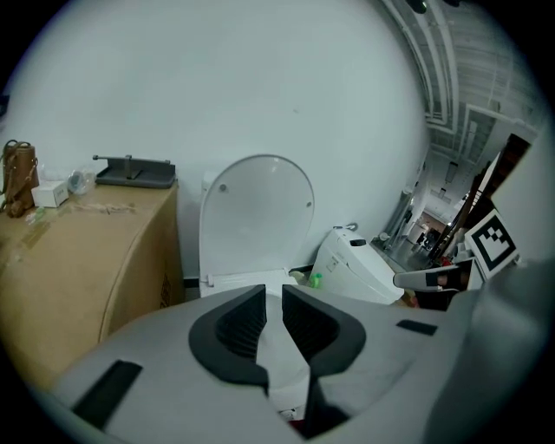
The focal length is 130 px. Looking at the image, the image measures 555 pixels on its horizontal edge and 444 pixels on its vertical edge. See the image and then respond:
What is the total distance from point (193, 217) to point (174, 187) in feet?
0.542

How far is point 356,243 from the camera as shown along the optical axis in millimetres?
860

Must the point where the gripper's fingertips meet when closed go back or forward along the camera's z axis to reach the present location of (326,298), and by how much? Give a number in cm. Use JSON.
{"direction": "back", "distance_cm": 3.5}

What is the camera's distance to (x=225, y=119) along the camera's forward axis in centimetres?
38.0

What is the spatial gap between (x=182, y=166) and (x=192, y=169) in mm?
38

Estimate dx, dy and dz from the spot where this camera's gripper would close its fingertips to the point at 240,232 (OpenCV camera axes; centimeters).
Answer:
(-10.8, -2.3, 25.1)

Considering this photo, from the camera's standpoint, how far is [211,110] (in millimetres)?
343

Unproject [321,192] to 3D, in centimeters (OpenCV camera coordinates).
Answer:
(27.1, -17.6, 75.9)

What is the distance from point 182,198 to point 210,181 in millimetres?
276

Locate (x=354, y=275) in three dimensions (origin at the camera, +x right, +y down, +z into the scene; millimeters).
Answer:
(481, 330, 709)

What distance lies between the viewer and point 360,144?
0.694 metres

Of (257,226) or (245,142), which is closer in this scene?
(257,226)

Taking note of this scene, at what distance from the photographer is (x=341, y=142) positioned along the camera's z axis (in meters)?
0.631

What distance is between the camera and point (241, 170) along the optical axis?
296 millimetres

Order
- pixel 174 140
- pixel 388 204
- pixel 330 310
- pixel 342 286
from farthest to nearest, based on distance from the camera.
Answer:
1. pixel 388 204
2. pixel 342 286
3. pixel 174 140
4. pixel 330 310

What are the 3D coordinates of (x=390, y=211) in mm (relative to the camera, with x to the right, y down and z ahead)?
(1666, -160, 1556)

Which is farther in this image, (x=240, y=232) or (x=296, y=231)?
(x=296, y=231)

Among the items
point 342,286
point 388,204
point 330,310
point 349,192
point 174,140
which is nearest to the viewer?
point 330,310

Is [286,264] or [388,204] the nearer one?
[286,264]

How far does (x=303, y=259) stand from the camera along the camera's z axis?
1060 mm

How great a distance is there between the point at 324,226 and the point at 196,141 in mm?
919

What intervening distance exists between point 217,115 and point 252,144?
0.169 m

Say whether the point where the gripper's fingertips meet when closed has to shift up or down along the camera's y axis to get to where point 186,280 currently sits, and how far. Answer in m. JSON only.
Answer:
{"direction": "down", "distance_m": 0.291}

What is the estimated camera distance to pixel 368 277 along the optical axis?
0.644m

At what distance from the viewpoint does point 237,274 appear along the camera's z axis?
16.61 inches

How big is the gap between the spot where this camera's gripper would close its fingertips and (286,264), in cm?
42.6

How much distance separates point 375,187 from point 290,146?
1.002 m
